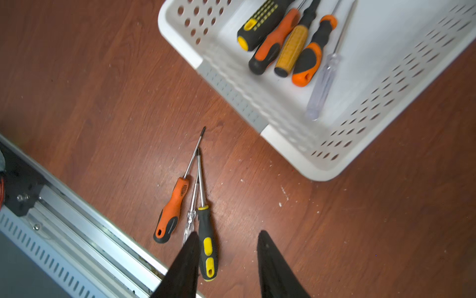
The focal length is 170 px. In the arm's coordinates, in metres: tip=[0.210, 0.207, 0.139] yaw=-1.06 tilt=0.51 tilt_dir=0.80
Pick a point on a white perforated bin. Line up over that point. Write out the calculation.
White perforated bin: at (405, 37)
Spot straight below the gripper: (243, 187)
Offset right in the image: about 0.193 m
Offset up in the image: about 0.169 m
Image right, in the arm's axes = (cos(yaw), sin(yaw)) = (cos(-1.06), sin(-1.06)) = (0.489, -0.872)
Image up, in the arm's axes = (-sin(yaw), cos(yaw)) = (0.872, 0.489)
Move = offset right * image right + offset up * image up = 0.193 * (0.489, -0.872) + 0.169 * (0.872, 0.489) = (0.242, -0.086) m
New position = tip + move = (0.210, 0.207) + (0.242, -0.086) = (0.452, 0.121) m
Distance to move = sqrt(0.242^2 + (-0.086)^2) = 0.257 m
Lined up before moving (within 0.02 m)? 0.257 >= 0.02, so no
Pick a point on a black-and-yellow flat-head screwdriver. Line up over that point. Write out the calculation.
Black-and-yellow flat-head screwdriver: at (266, 17)
Spot straight below the gripper: (243, 187)
Offset right in the image: about 0.032 m
Offset up in the image: about 0.196 m
Image right, in the arm's axes = (cos(yaw), sin(yaw)) = (cos(-1.06), sin(-1.06)) = (0.489, -0.872)
Image up, in the arm's axes = (-sin(yaw), cos(yaw)) = (0.872, 0.489)
Move = offset right * image right + offset up * image up = 0.032 * (0.489, -0.872) + 0.196 * (0.872, 0.489) = (0.187, 0.068) m
New position = tip + move = (0.210, 0.207) + (0.187, 0.068) = (0.397, 0.275) m
Distance to move = sqrt(0.187^2 + 0.068^2) = 0.199 m
Lined up before moving (within 0.02 m)? 0.199 >= 0.02, so no
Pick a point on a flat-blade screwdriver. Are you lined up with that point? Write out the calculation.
Flat-blade screwdriver: at (326, 77)
Spot straight below the gripper: (243, 187)
Offset right in the image: about 0.106 m
Offset up in the image: about 0.132 m
Image right, in the arm's axes = (cos(yaw), sin(yaw)) = (cos(-1.06), sin(-1.06)) = (0.489, -0.872)
Image up, in the arm's axes = (-sin(yaw), cos(yaw)) = (0.872, 0.489)
Move = offset right * image right + offset up * image up = 0.106 * (0.489, -0.872) + 0.132 * (0.872, 0.489) = (0.167, -0.028) m
New position = tip + move = (0.210, 0.207) + (0.167, -0.028) = (0.377, 0.179) m
Distance to move = sqrt(0.167^2 + (-0.028)^2) = 0.169 m
Lined up (within 0.02 m)? 0.169 >= 0.02, so no
